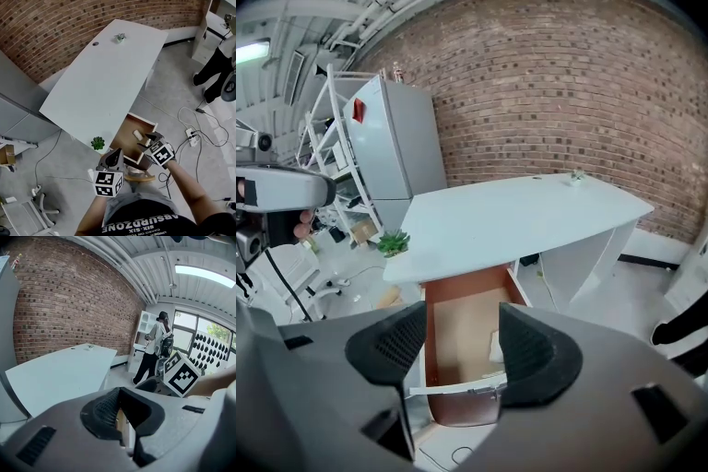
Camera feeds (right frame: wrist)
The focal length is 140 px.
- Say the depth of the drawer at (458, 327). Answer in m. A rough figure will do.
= 0.41
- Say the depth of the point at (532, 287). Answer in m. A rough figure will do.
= 1.11
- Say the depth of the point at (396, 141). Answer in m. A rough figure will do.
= 0.73
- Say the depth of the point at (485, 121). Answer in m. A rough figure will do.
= 0.97
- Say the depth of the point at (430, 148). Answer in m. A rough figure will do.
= 1.04
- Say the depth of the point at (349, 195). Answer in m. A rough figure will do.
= 1.48
